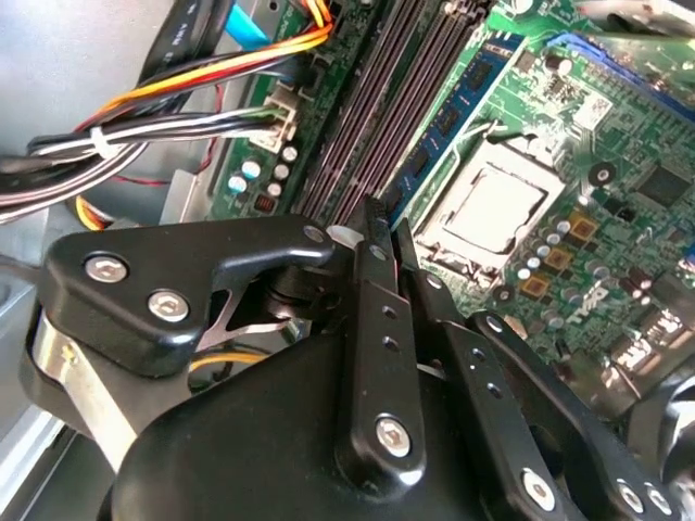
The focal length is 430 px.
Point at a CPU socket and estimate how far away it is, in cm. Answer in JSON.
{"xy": [503, 190], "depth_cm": 19.3}
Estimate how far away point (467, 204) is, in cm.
19.7
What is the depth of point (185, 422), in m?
0.06
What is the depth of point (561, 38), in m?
0.15
